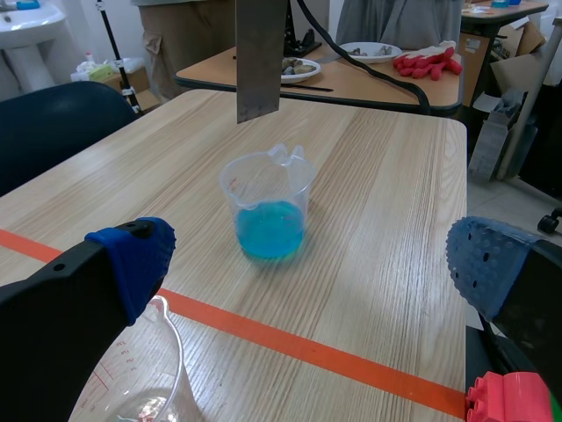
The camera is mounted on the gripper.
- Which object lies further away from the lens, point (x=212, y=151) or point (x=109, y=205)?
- Point (x=212, y=151)
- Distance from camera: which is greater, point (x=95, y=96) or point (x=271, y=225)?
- Point (x=95, y=96)
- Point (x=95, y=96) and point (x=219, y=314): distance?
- 0.563 m
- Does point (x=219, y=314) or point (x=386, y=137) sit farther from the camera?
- Point (x=386, y=137)
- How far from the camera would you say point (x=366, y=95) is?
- 0.727 m
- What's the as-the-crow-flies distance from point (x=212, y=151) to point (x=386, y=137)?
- 0.292 m
